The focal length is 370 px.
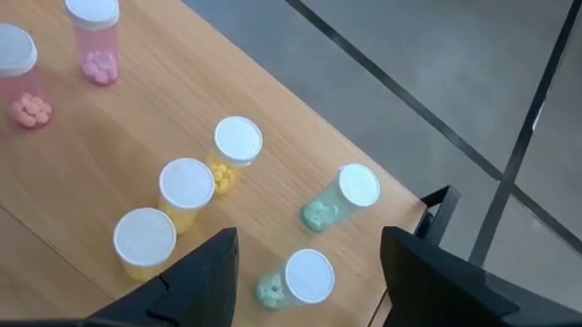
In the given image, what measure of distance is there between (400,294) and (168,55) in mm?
250

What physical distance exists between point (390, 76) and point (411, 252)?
75.99 inches

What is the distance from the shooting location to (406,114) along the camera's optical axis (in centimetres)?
183.3

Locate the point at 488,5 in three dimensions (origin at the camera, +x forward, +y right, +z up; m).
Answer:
(2.568, 1.328, 1.064)

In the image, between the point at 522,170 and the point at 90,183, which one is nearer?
the point at 90,183

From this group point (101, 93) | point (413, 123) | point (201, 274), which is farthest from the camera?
point (413, 123)

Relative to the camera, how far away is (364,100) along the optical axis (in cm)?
176.5

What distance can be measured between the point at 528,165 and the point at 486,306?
231.0 cm

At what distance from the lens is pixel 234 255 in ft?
0.30

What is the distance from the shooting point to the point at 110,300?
0.20 m

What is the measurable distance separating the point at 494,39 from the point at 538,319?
9.154ft

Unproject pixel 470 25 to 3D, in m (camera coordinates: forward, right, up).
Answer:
(2.372, 1.115, 0.857)

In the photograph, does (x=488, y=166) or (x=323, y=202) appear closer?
(x=323, y=202)

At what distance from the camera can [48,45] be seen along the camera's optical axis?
24.8cm

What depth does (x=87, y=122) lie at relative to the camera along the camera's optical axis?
235 millimetres

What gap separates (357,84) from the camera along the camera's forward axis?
179.1 centimetres

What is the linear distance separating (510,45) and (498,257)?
1500 millimetres

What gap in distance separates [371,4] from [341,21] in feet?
0.92

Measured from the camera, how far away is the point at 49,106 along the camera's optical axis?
0.23 meters

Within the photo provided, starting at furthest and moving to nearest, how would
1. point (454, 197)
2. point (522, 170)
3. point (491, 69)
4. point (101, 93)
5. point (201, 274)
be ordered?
point (491, 69) → point (522, 170) → point (454, 197) → point (101, 93) → point (201, 274)

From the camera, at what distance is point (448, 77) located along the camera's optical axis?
2071mm

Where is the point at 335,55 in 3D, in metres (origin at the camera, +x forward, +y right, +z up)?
(1.820, 0.215, 0.518)

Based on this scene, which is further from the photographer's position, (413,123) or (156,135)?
(413,123)
